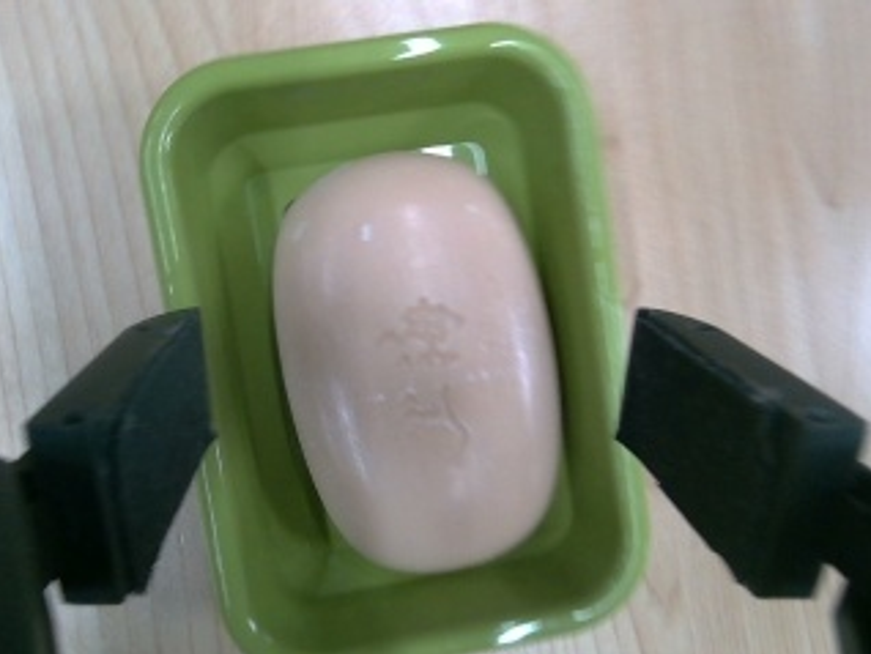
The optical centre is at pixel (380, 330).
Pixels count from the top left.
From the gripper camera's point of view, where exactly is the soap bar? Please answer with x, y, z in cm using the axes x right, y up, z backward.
(0.7, -0.6, -11.6)
